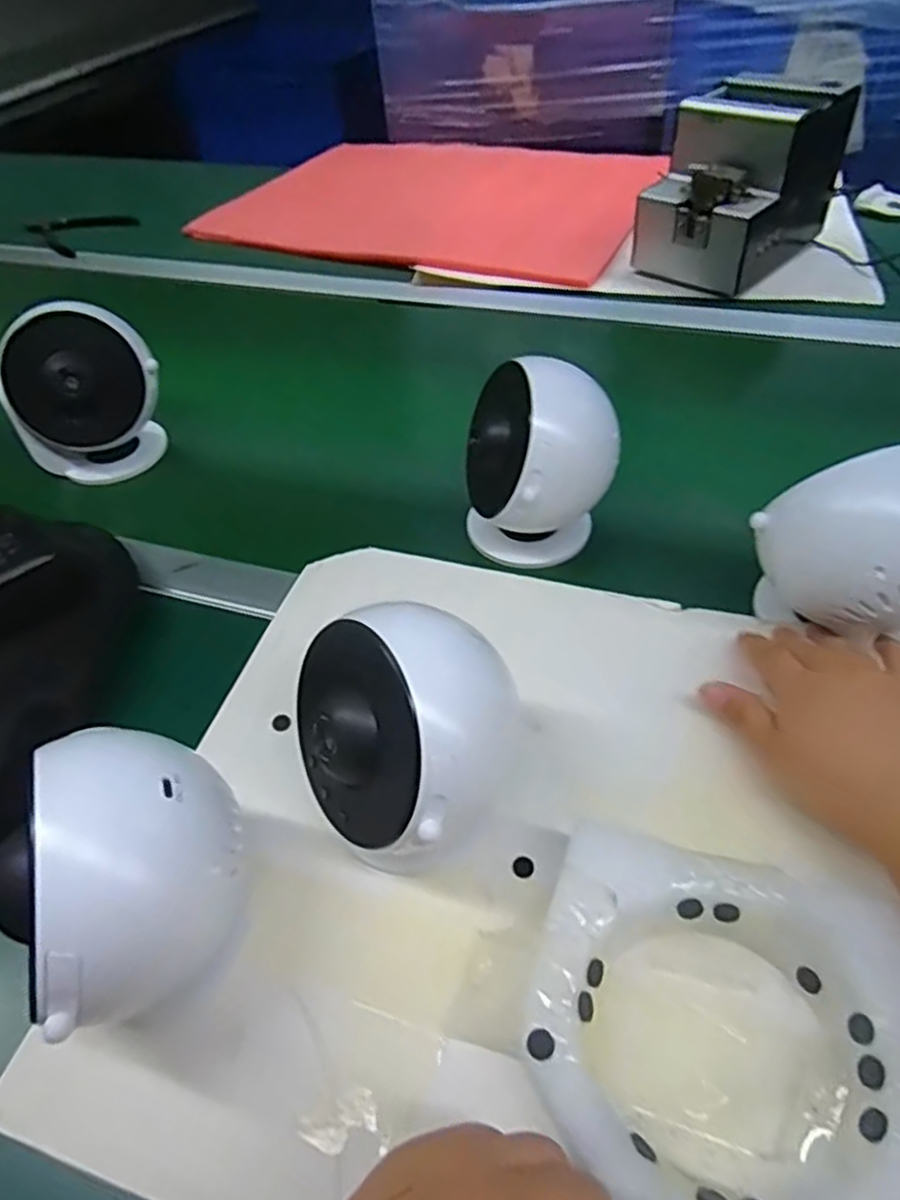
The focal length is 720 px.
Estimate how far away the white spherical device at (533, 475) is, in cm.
46.4
